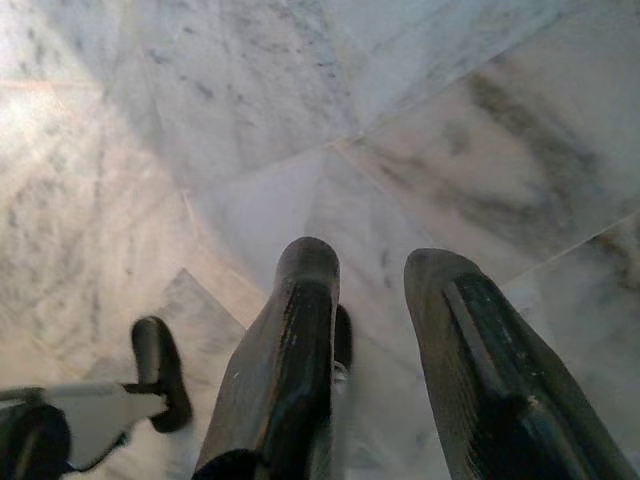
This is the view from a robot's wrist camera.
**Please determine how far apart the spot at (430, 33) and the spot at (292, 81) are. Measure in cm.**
about 23.2 cm

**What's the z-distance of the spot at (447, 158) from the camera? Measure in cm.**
about 63.7 cm

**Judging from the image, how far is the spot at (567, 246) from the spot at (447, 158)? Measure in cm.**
about 23.1 cm

